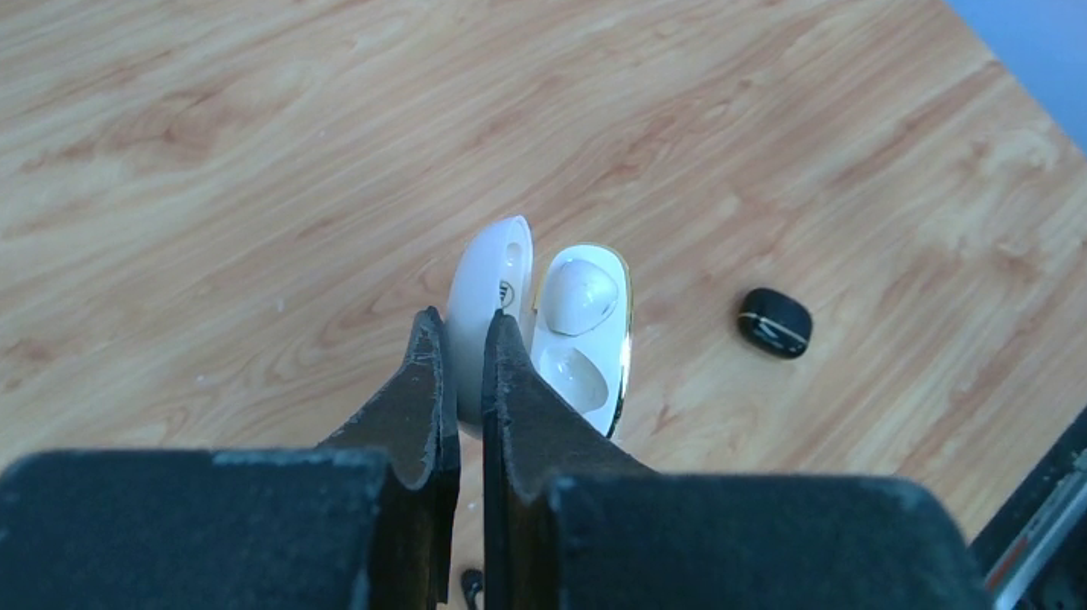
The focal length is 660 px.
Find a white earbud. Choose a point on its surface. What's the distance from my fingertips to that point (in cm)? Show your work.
Where the fingertips would meet: pixel (473, 328), depth: about 14.9 cm
White earbud: pixel (582, 291), depth: about 15.4 cm
Ahead = object depth - fingertip depth = 15.4 - 14.9 = 0.5 cm
Right of the fingertips: about 2.5 cm
Down from the fingertips: about -0.8 cm
Distance = sqrt(ahead^2 + right^2 + down^2) = sqrt(0.5^2 + 2.5^2 + (-0.8)^2) = 2.7 cm
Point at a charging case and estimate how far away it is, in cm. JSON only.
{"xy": [582, 362], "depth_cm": 14.8}
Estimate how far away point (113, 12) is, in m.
0.462
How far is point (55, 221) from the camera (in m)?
0.412
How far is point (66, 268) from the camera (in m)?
0.405
